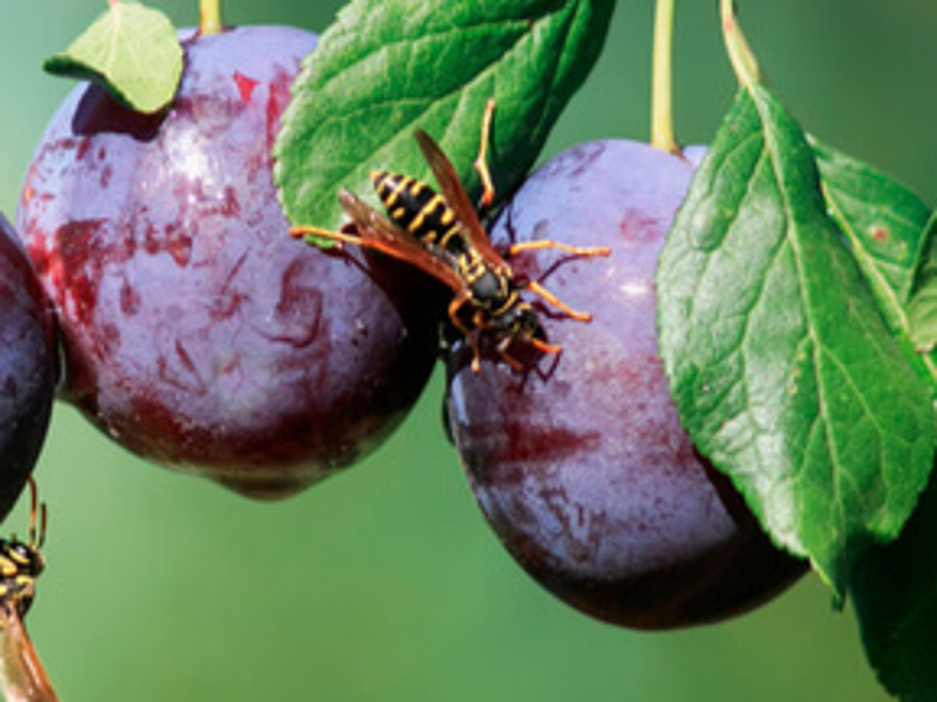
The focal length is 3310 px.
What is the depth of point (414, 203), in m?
0.246
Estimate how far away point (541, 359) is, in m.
0.251
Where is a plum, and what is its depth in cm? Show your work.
Pixel: (603, 414)
Edges: (564, 154), (642, 628)
Size in the image = sqrt((642 - 564)^2 + (628 - 154)^2) = 480 px
Real size ≈ 3.7 cm
Distance from the camera = focal length * real size / size in the image = 3310 * 3.7 / 480 = 25.5 cm
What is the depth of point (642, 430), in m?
0.249
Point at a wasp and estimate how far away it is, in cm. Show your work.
Pixel: (453, 248)
Edges: (369, 177), (557, 349)
Size in the image = sqrt((557 - 369)^2 + (349 - 177)^2) = 255 px
Real size ≈ 1.9 cm
Distance from the camera = focal length * real size / size in the image = 3310 * 1.9 / 255 = 24.7 cm
